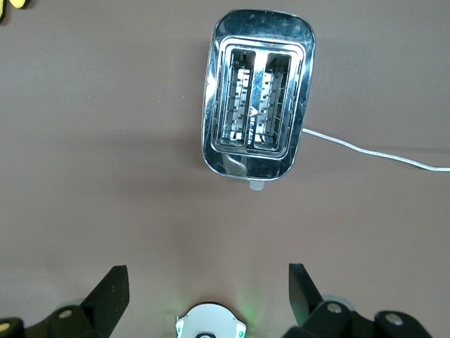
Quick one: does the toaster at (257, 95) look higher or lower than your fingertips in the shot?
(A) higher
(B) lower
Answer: (A) higher
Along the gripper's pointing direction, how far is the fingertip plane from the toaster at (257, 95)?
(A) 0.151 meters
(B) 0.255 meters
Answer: (B) 0.255 meters
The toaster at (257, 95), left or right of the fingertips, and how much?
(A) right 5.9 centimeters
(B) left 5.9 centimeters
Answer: (A) right 5.9 centimeters
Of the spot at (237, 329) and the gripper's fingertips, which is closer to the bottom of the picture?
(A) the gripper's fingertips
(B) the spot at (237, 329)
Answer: (B) the spot at (237, 329)
